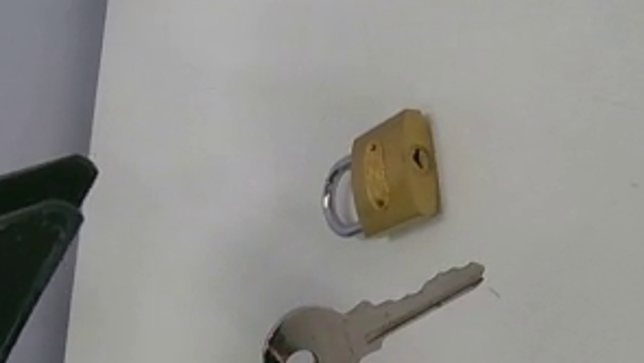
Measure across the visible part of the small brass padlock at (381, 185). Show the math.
Physical span ≈ 4.5 cm
Edges: (365, 135), (395, 226)
Apparent span = sqrt((395 - 365)^2 + (226 - 135)^2) = 96 px
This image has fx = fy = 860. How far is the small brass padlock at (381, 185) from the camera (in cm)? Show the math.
Distance from the camera = focal length * physical span / apparent span = 860 * 4.5 / 96 = 40.3 cm
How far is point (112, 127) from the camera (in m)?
0.694
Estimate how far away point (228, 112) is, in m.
0.525
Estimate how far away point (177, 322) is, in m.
0.587
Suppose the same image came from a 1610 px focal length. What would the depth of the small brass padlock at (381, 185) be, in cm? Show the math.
Distance from the camera = focal length * physical span / apparent span = 1610 * 4.5 / 96 = 75.5 cm
